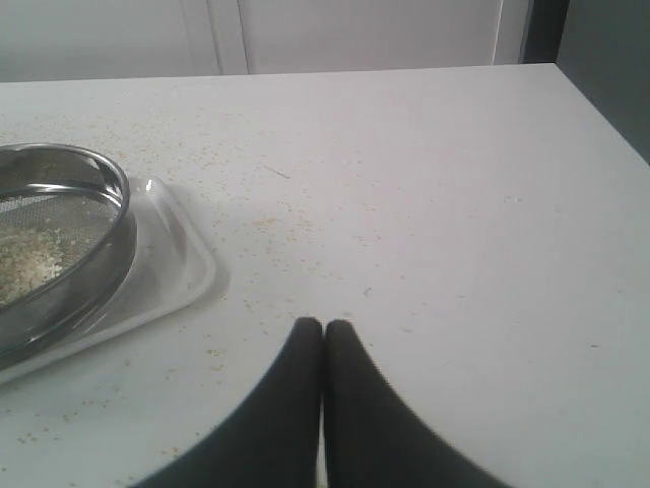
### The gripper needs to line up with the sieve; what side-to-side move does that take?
From here, 21.1 cm left.

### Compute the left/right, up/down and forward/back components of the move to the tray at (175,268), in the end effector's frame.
Move the gripper 10.9 cm left, 9.2 cm down and 24.3 cm forward.

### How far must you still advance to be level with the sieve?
29.7 cm more.

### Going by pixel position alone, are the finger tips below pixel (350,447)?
No.

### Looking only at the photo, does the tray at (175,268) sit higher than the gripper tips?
Yes.

